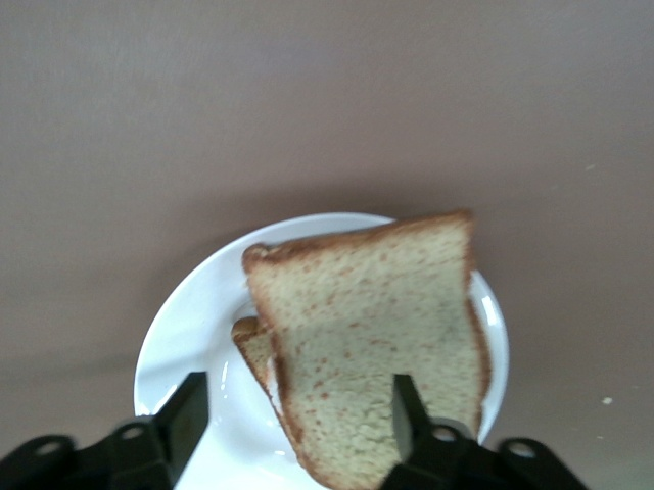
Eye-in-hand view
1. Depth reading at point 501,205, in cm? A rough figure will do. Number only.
26
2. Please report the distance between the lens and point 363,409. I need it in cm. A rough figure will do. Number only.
20
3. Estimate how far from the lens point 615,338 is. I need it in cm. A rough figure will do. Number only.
30
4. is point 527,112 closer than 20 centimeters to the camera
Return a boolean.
False
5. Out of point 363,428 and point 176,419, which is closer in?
point 176,419
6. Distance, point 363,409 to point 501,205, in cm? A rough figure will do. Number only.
15
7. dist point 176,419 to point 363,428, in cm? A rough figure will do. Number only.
11
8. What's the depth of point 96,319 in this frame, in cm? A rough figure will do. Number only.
23
